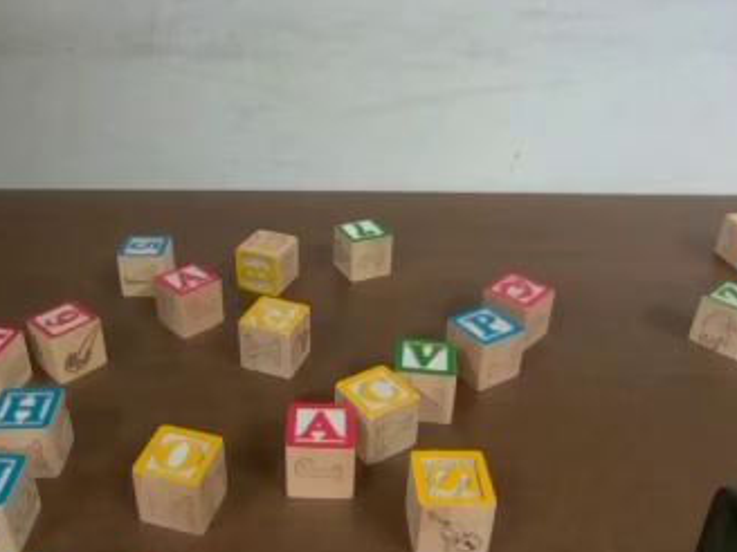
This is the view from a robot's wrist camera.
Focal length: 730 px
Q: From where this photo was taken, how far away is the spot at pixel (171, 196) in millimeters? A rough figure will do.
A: 606 mm
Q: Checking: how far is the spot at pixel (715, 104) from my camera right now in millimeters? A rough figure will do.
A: 603 mm
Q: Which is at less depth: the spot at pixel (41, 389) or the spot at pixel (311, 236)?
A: The spot at pixel (41, 389)
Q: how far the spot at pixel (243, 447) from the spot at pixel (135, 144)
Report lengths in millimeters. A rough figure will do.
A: 345 mm
